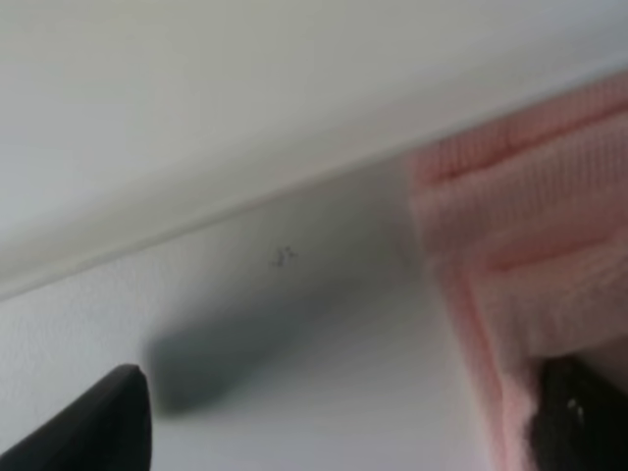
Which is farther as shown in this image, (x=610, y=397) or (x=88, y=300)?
(x=88, y=300)

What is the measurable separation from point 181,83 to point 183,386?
61 millimetres

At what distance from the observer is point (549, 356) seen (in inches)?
4.23

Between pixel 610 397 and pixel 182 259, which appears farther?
pixel 182 259

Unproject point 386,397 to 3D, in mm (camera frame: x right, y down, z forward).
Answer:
(15, 34, 124)

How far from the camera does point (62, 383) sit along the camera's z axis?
123 millimetres

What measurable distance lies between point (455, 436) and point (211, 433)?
0.052 m

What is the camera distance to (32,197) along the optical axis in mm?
108

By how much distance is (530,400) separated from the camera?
0.110 m

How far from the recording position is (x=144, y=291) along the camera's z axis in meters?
0.115

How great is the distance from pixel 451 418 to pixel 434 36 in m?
0.076

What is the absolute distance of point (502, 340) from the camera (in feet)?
0.359

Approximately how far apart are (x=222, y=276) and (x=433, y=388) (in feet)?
0.159

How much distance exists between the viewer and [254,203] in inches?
4.28

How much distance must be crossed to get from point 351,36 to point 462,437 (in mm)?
84

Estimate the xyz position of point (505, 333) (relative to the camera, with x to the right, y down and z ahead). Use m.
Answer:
(0.035, 0.018, 0.109)

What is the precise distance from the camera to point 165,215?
0.110 metres

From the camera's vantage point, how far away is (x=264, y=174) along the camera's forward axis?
0.107 m

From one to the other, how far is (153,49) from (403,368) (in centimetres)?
7.6

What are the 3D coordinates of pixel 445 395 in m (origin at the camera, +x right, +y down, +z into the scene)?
(0.027, 0.033, 0.122)
